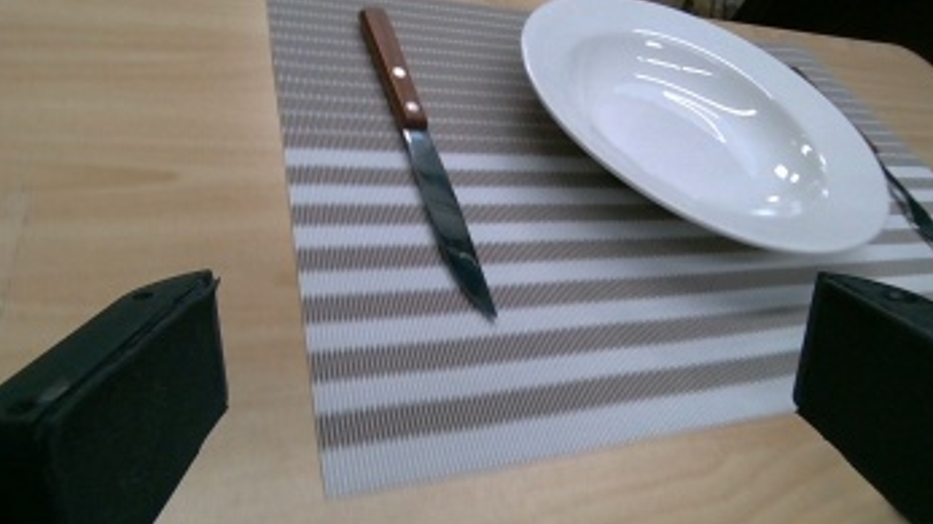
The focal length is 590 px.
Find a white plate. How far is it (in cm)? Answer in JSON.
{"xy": [689, 111], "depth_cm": 35.6}
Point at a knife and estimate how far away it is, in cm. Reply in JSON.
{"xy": [442, 208], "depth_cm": 25.5}
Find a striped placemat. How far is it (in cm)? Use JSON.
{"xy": [641, 345], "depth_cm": 23.9}
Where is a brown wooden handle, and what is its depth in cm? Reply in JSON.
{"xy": [380, 36], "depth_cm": 31.8}
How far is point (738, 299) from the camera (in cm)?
27.3
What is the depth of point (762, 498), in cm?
20.9
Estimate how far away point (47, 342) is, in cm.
17.8
